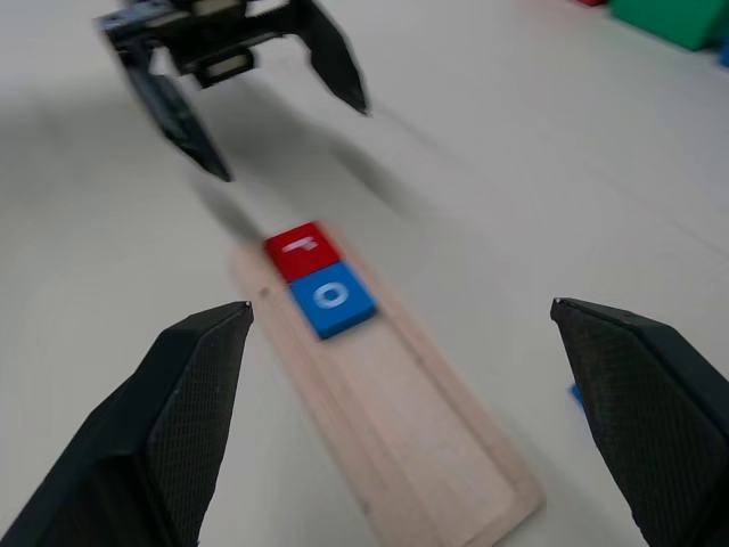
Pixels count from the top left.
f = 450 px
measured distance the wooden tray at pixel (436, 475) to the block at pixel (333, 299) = 0.089 metres
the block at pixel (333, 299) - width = 0.032 metres
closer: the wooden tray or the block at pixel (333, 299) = the wooden tray
